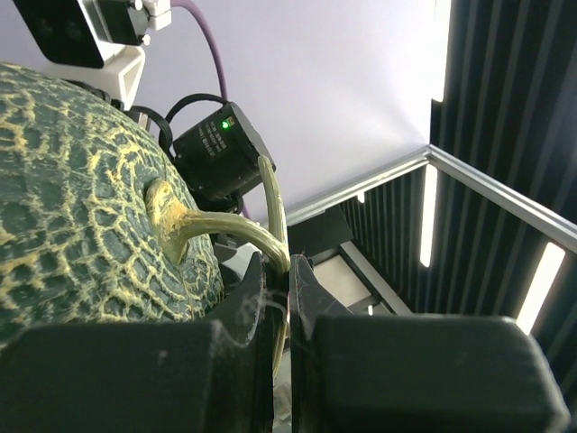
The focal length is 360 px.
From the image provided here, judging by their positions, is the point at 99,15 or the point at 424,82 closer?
the point at 99,15

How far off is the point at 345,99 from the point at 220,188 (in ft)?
1.853

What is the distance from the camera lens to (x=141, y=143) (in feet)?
0.329

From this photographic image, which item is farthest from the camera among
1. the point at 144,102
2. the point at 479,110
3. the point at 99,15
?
the point at 479,110

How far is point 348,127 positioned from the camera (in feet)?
2.602

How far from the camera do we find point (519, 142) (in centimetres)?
194.2

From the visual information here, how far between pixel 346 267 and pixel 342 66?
400.8cm

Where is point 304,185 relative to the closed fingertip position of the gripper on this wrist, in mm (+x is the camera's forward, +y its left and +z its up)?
(690, -39, 96)

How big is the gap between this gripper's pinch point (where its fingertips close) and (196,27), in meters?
0.552

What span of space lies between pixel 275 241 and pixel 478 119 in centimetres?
239.6

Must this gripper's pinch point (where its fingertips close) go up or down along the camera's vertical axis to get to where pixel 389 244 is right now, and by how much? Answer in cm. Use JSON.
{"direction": "down", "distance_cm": 26.1}

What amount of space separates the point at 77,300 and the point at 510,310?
10.800ft

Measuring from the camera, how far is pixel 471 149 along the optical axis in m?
2.296

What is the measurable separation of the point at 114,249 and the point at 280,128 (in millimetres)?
679

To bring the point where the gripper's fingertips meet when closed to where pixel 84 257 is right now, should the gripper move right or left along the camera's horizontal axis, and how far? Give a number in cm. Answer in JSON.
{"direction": "left", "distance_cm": 4.1}

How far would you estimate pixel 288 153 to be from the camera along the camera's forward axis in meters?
0.774

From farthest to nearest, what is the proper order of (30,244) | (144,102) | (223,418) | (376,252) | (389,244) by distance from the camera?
(376,252) > (389,244) > (144,102) > (30,244) > (223,418)

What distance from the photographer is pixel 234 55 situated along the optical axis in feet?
2.025

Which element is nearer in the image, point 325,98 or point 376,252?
point 325,98

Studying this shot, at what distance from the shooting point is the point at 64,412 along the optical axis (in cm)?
2.9

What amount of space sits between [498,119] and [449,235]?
3.883 ft

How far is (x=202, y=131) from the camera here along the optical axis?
0.814 feet

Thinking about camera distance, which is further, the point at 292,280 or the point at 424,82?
the point at 424,82

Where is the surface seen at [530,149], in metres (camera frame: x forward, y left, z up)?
(1.925, -1.326, 0.380)

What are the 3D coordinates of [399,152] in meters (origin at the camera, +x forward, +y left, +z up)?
(0.893, -0.279, 0.168)

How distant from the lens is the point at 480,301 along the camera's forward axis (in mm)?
2984

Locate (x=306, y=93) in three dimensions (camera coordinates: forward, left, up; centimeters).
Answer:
(70.9, -3.4, 25.1)
